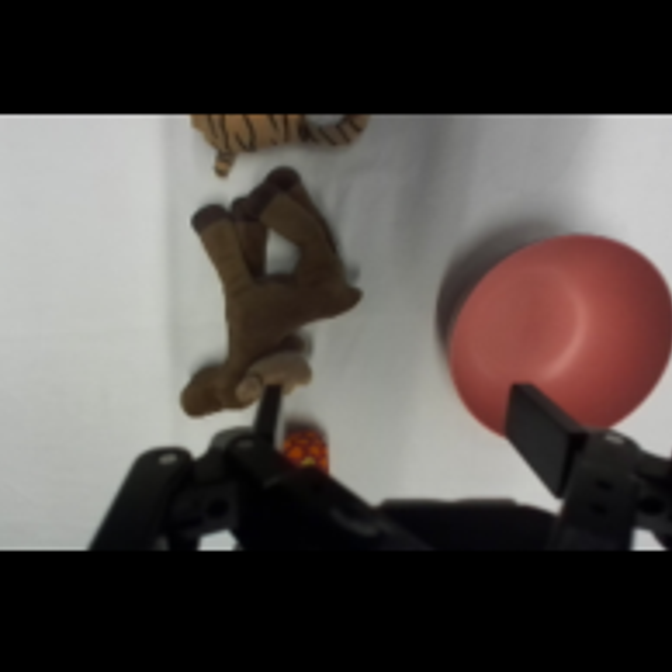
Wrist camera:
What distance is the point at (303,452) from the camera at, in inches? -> 16.0
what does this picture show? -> it's a view past a black gripper of some animal toys and a reddish bowl on a white surface.
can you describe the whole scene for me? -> a black gripper is reaching over a white surface with a brown plush animal lying on its side and a reddish-pink bowl to the right. part of a striped orange and black toy shows at the top, and a small orange patterned object is partly hidden behind the gripper. there are black bars above and below the picture.
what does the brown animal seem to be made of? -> soft plush fabric
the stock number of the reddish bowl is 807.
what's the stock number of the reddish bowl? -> 807
